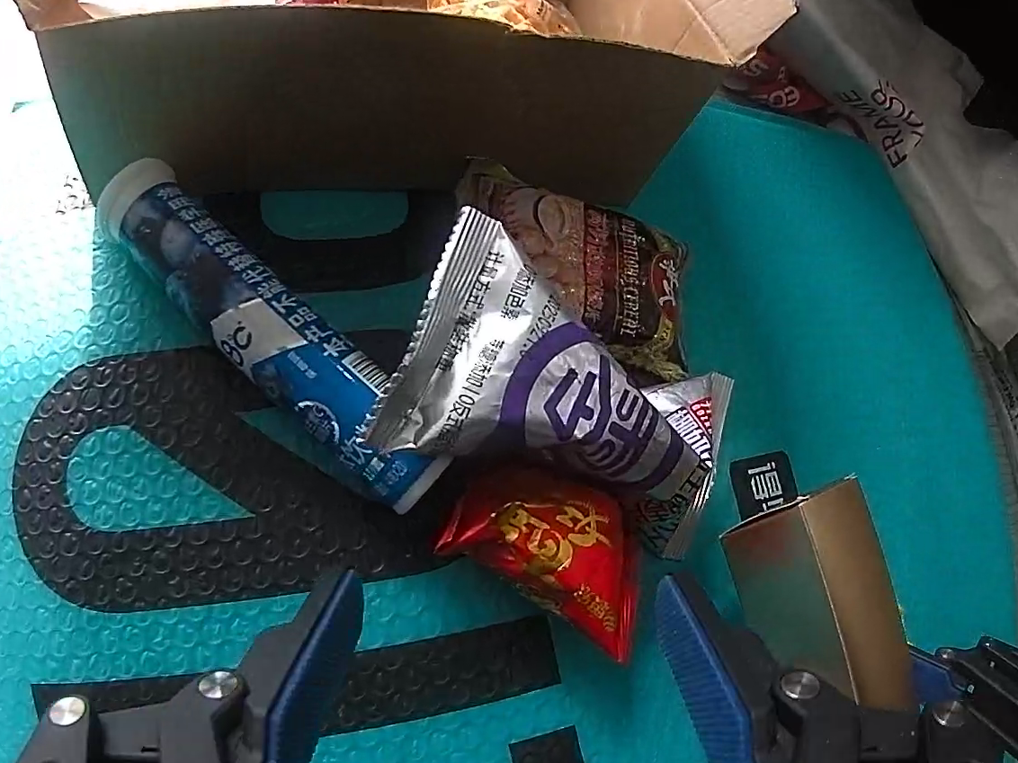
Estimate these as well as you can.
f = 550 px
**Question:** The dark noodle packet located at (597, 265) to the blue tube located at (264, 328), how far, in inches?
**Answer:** 4.2 in

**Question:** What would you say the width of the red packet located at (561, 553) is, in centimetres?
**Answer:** 3.5 cm

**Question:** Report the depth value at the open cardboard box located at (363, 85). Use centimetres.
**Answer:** 13.8 cm

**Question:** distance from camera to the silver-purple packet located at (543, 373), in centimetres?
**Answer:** 13.2 cm

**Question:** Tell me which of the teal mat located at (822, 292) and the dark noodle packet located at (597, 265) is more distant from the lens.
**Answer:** the teal mat

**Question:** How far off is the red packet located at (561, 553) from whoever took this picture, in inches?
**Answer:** 5.6 in

